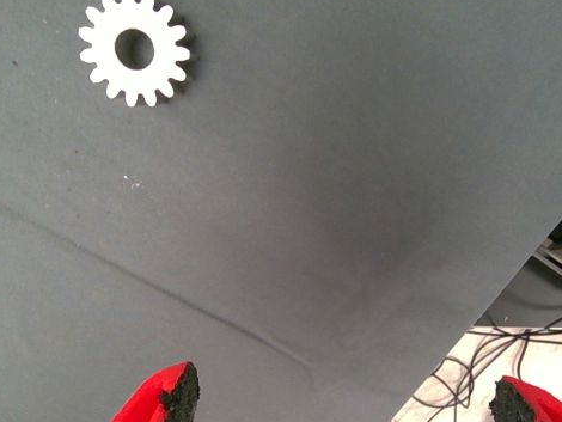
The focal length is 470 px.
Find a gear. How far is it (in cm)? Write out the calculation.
Position in the image: (126, 16)
Edge pixels: (91, 46), (179, 46)
Apparent size = 179 - 91 = 88 px
Actual size ≈ 3.3 cm
Depth = focal length · actual size / apparent size = 470 · 3.3 / 88 = 17.6 cm
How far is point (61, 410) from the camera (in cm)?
26.2
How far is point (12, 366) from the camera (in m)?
0.25
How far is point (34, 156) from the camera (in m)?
0.21
